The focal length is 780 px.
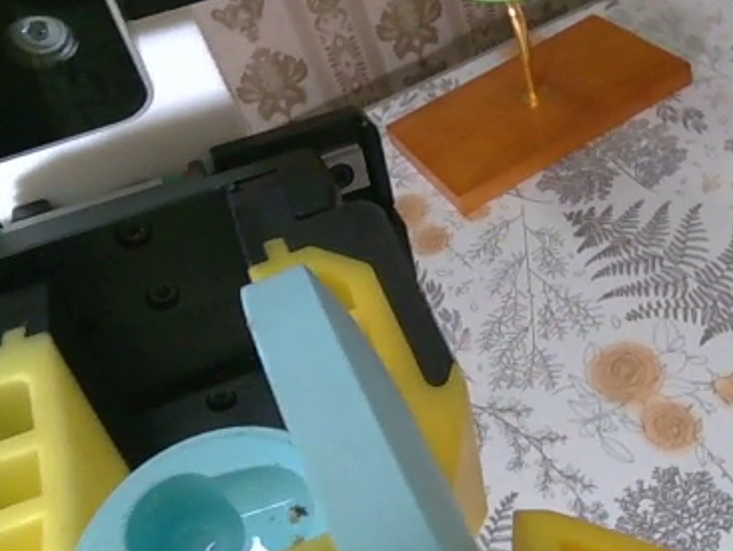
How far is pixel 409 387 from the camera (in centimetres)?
12.1

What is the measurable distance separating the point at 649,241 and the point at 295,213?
0.393 m

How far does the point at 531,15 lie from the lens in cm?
77.9

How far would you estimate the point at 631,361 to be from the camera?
1.408 feet

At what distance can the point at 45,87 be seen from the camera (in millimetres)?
120

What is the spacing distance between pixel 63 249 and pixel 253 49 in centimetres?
59.7

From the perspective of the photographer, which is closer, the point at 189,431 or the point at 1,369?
the point at 1,369

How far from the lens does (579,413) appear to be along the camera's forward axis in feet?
1.368

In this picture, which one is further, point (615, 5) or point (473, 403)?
point (615, 5)

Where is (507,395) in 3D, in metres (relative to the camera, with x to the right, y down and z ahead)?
(0.081, 0.068, 0.441)

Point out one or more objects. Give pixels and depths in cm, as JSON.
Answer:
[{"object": "lid", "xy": [369, 473], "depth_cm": 6.9}]

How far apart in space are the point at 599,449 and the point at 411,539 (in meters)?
0.360

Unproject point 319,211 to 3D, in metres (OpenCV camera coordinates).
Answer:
(-0.008, -0.012, 0.142)

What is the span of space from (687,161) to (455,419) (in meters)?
0.465

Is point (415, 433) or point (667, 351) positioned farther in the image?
point (667, 351)

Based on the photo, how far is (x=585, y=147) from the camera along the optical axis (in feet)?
1.852

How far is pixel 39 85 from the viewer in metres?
0.119

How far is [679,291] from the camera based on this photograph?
0.450 meters
